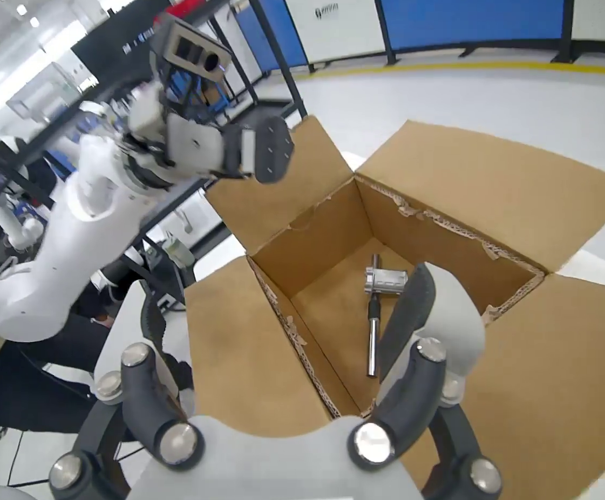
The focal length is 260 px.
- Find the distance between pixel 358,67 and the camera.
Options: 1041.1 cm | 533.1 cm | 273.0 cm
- 273.0 cm
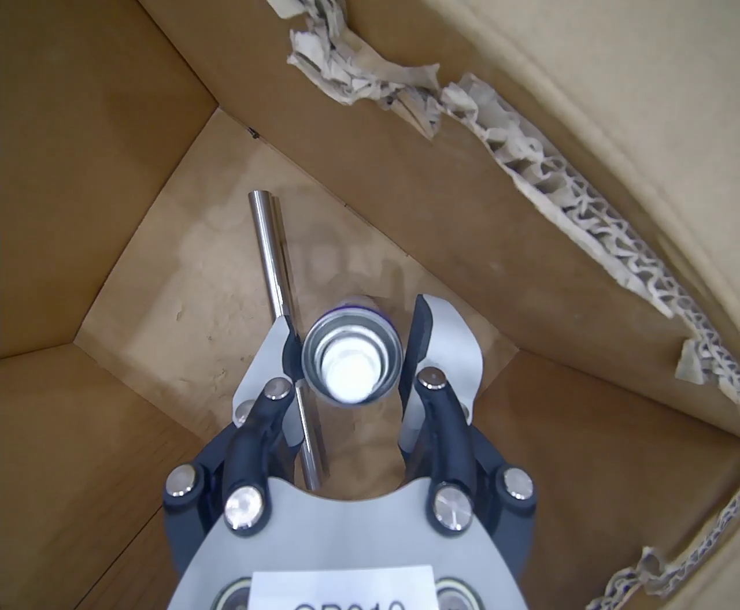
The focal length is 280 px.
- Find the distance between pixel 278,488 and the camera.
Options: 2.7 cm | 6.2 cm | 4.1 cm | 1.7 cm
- 6.2 cm
